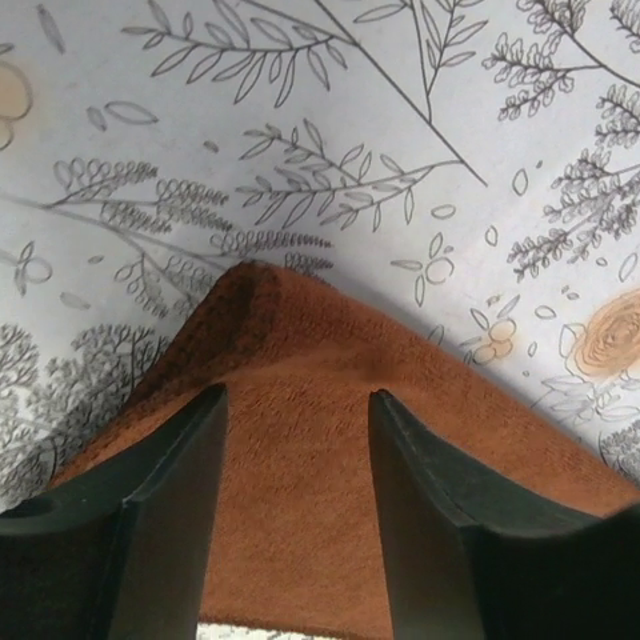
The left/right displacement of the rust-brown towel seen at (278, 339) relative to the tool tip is 5mm to the left.
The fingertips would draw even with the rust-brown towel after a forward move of 7mm.
